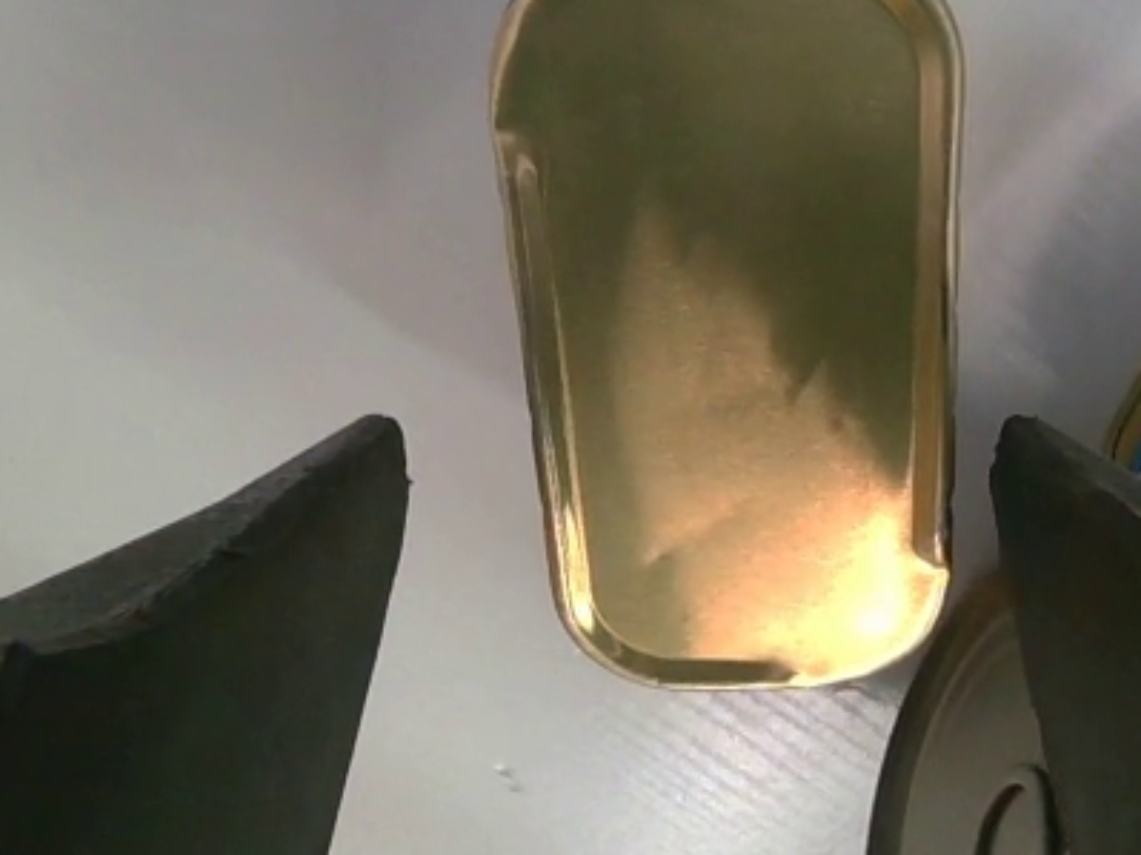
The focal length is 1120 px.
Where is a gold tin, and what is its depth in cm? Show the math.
Pixel: (733, 70)
Edges: (516, 284), (950, 284)
Size in pixels = 950 - 516 = 434 px
Physical size ≈ 4.9 cm
Distance = focal length · physical size / size in pixels = 1120 · 4.9 / 434 = 12.6 cm
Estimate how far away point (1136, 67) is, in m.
0.163
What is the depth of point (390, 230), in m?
0.180
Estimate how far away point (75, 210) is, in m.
0.182
